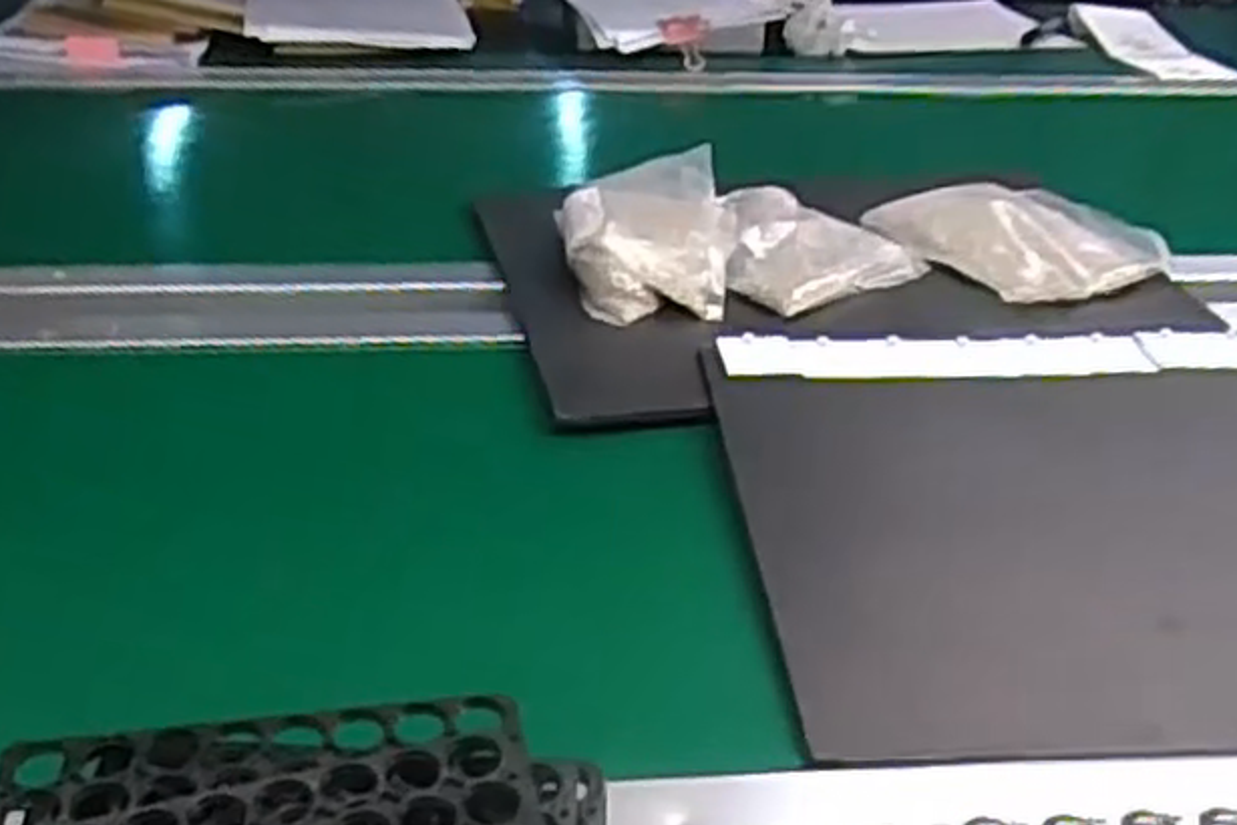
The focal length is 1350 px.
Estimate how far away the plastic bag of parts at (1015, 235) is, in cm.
101.4
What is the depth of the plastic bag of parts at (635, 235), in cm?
96.2
